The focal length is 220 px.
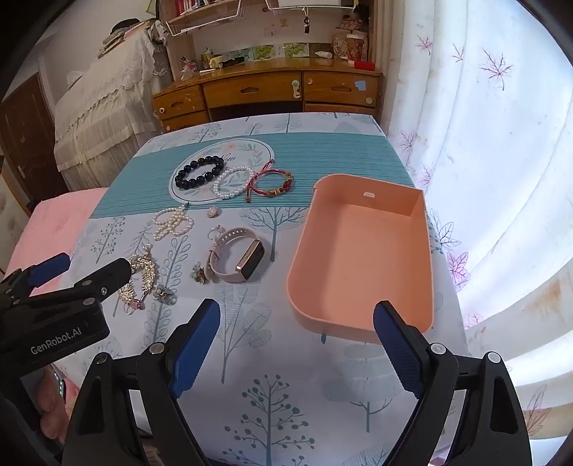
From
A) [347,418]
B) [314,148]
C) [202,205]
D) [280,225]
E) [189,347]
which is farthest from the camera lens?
[314,148]

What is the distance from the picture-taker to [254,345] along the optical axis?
0.628 ft

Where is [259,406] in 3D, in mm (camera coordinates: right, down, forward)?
(-33, 142, 156)

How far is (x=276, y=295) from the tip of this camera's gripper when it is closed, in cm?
9.5

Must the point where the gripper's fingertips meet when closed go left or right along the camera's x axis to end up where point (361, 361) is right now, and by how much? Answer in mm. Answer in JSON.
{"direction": "right", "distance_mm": 59}

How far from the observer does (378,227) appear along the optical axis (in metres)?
0.260

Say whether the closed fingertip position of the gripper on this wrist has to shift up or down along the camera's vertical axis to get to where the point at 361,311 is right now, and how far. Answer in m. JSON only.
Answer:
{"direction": "down", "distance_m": 0.027}

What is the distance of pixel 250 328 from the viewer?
0.659ft

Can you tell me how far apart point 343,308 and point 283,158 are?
277 mm

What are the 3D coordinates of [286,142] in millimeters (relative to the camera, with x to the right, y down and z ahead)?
(-19, -207, 401)

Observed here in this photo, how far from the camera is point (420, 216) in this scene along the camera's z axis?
0.748 feet

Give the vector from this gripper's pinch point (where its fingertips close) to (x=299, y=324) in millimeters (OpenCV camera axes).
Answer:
(2, 38, 72)

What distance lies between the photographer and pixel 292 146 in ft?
1.275

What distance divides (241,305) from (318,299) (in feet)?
0.259

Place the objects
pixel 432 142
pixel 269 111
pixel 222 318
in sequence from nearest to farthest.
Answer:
1. pixel 222 318
2. pixel 432 142
3. pixel 269 111

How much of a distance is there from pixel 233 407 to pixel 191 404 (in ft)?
0.147

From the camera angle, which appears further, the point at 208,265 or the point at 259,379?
the point at 208,265

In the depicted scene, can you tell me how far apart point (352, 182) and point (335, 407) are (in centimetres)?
24.6

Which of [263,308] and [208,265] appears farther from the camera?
[208,265]

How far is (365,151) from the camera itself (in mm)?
370

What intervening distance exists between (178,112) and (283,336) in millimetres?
1256

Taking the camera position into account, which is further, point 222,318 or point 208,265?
point 208,265

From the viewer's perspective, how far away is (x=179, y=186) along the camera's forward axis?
339 mm

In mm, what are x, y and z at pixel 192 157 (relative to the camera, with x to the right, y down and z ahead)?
(-220, -190, 402)

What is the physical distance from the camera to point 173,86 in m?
0.822

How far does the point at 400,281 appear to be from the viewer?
217 mm

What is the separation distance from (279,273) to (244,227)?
8.3cm
